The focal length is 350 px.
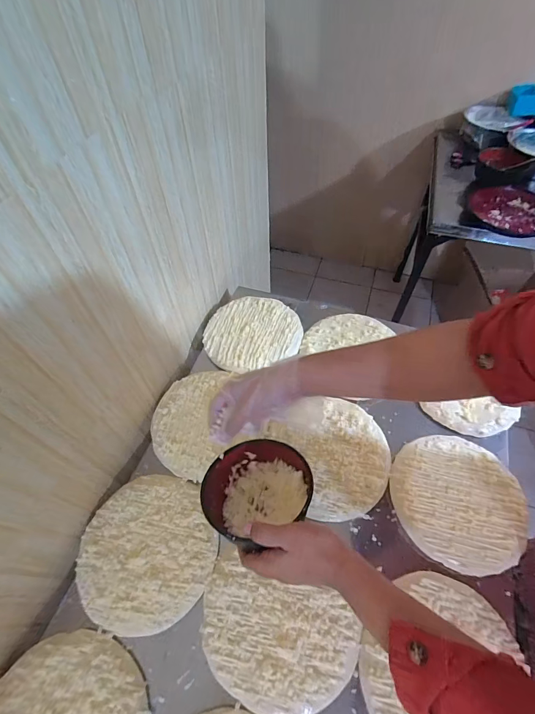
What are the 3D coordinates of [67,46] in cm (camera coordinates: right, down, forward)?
(-18.4, -28.5, 31.8)

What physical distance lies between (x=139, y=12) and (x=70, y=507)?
0.625 meters

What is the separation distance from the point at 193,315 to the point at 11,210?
424 mm

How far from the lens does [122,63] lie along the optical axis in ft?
1.246

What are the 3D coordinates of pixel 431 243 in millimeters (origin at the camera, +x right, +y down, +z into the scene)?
(559, -386, 1176)

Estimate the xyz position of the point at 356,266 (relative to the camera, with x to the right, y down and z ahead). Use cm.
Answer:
(50.6, -51.3, 196.4)

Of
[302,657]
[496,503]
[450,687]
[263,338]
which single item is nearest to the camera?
[450,687]

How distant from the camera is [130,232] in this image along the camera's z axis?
46.6 centimetres

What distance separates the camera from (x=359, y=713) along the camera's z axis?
1.361 feet

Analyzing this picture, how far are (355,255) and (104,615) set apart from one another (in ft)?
6.152

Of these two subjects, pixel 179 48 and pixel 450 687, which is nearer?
pixel 450 687

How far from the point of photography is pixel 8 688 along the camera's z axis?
0.426m

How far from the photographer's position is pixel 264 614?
456mm

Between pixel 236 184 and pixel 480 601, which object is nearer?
pixel 480 601

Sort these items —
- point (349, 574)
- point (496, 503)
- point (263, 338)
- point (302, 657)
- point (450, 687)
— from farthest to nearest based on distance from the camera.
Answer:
point (263, 338) > point (496, 503) > point (302, 657) > point (349, 574) > point (450, 687)

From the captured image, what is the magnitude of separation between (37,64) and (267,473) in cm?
51.1

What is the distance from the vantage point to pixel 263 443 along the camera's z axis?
0.499m

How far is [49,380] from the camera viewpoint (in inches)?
15.76

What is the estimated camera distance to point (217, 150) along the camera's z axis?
629 millimetres

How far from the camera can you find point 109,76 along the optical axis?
0.368m

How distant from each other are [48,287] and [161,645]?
468 mm

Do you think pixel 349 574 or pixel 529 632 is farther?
pixel 529 632

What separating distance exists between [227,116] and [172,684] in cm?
87.6
